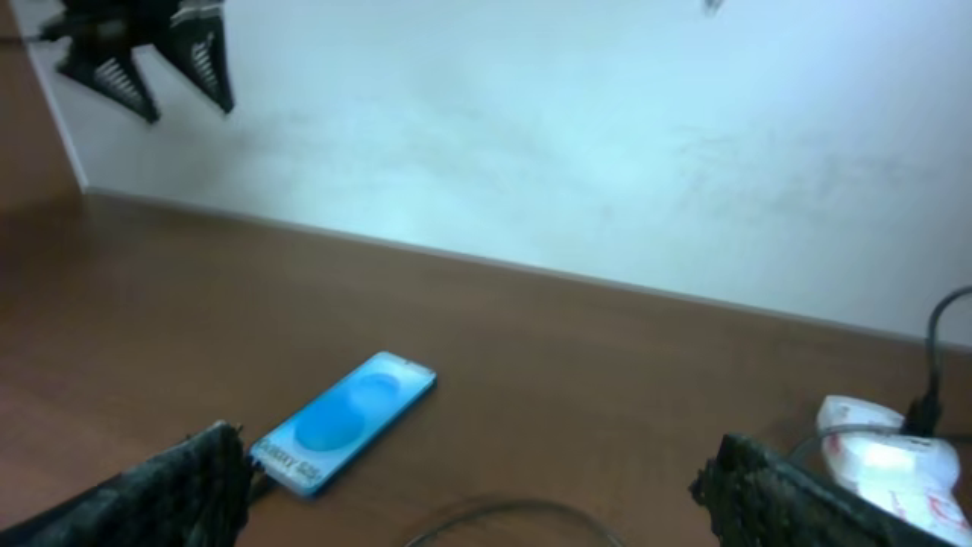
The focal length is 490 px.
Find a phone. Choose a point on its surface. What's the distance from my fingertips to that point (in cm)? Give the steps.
Where the fingertips would meet: pixel (480, 452), depth ≈ 9.5 cm
Phone: pixel (315, 442), depth ≈ 38.5 cm
Forward = object depth - fingertip depth = 38.5 - 9.5 = 29.0 cm
Right of the fingertips ≈ -13.0 cm
Down from the fingertips ≈ 9.9 cm
Total distance = sqrt(forward^2 + right^2 + down^2) = sqrt(29.0^2 + (-13.0)^2 + 9.9^2) = 33.3 cm
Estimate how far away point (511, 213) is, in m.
0.670
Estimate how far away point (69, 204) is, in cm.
85.9
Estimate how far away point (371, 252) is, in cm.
71.7
